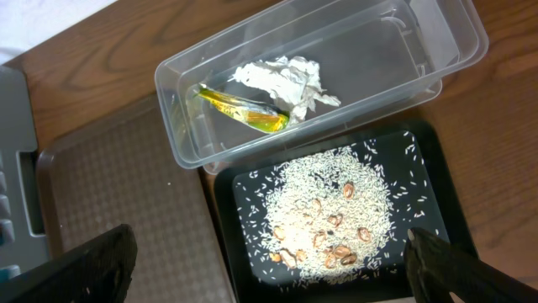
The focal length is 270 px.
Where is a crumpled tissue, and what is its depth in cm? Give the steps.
Pixel: (282, 77)
Edge pixels: (275, 103), (307, 60)
Size in the image = sqrt((307 - 275)**2 + (103 - 60)**2) = 54 px
True size ~ 6.9 cm
Distance from the camera = focal length * true size / size in the image = 270 * 6.9 / 54 = 34.5 cm
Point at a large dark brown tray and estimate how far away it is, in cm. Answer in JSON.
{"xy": [110, 202], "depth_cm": 43.9}
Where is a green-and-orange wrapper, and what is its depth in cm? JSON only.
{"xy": [244, 109], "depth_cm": 36.6}
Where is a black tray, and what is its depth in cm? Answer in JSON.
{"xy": [437, 194], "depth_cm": 32.0}
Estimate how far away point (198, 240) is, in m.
0.40
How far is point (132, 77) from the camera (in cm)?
44.7
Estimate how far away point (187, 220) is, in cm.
40.2
